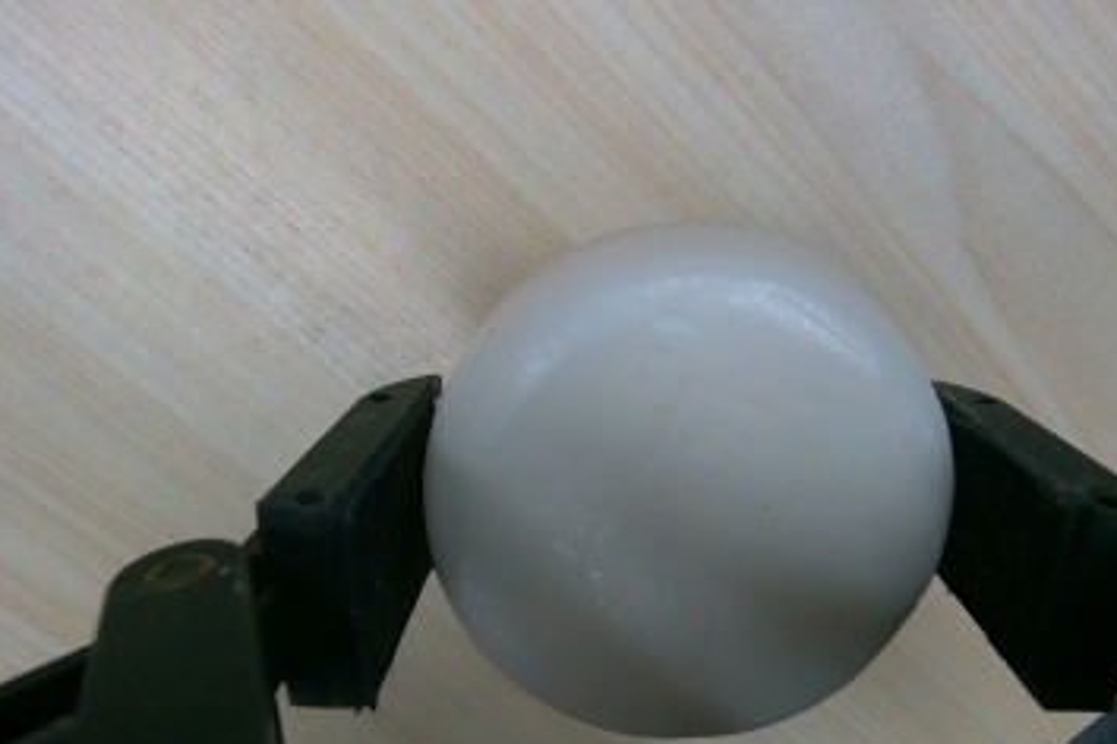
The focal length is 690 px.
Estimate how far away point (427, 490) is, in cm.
8.5
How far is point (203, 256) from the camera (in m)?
0.13
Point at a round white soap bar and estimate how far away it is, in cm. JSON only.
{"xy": [692, 465], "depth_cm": 7.6}
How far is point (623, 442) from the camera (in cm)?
7.6
